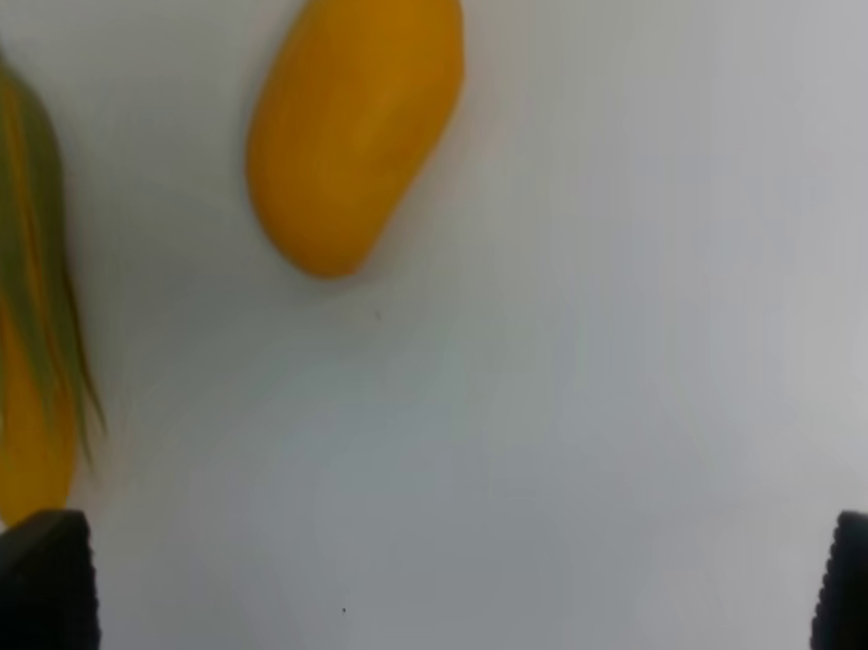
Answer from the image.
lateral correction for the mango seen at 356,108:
left
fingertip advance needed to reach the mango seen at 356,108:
9.2 in
